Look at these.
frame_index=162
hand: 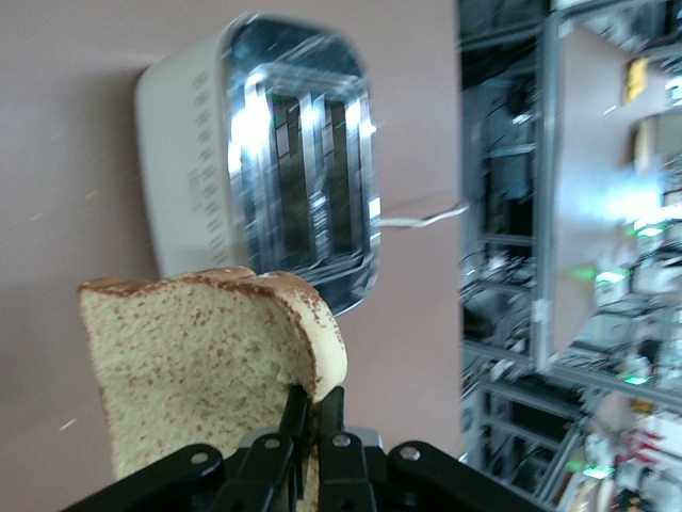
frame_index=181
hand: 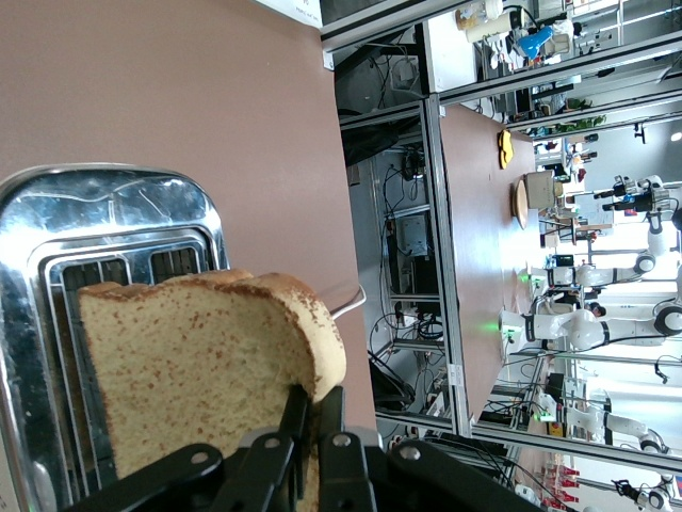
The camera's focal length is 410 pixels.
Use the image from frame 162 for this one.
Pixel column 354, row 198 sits 15.0 in from the camera.
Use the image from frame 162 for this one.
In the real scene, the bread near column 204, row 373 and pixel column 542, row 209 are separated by 54.1 in, point to point.
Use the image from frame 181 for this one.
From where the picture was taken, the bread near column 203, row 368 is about 6.7 in away.
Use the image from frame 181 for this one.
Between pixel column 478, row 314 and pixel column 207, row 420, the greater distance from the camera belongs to pixel column 478, row 314.
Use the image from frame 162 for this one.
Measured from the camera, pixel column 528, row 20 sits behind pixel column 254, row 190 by 37.6 in.
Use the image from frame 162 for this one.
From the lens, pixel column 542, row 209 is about 52.5 in away.
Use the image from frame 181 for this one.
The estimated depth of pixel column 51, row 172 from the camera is 8.5 in.
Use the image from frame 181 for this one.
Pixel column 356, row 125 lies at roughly 56.9 in from the camera.
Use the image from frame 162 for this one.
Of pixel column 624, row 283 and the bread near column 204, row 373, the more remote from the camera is pixel column 624, row 283.
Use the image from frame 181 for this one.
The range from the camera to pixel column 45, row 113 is 14.4 in.
